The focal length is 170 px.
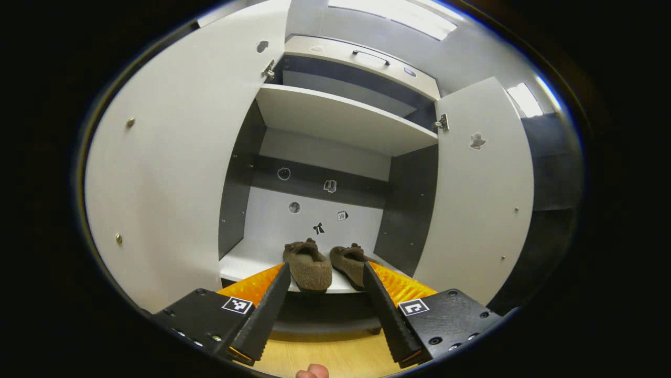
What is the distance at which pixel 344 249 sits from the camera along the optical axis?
377mm

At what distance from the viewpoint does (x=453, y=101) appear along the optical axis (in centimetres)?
28.4

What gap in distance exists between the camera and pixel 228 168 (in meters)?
0.271

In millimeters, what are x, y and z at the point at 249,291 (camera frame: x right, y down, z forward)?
(-59, 80, 85)

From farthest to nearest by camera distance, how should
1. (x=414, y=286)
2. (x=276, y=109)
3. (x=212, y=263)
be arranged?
1. (x=276, y=109)
2. (x=212, y=263)
3. (x=414, y=286)

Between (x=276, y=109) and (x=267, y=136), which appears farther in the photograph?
(x=267, y=136)

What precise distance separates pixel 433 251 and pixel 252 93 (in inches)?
20.79

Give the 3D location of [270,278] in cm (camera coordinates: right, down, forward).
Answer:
(-5.1, 8.1, 11.0)

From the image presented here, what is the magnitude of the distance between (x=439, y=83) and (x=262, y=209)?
75.4 centimetres

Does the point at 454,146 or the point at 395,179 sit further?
the point at 395,179

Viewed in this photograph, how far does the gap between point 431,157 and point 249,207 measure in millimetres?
571

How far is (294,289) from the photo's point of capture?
25.6cm

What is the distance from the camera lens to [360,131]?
436 millimetres

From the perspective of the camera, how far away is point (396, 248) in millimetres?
454

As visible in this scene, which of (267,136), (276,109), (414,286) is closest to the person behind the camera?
(414,286)

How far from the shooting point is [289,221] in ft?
1.730

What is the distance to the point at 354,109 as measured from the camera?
0.328 m

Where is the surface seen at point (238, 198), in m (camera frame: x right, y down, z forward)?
(-0.248, 0.025, 0.385)

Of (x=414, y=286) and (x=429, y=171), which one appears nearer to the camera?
(x=414, y=286)

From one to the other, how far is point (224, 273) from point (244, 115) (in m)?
0.346

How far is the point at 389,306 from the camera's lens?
0.234ft

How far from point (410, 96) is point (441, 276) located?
1.762 feet

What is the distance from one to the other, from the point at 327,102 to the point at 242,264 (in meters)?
0.453
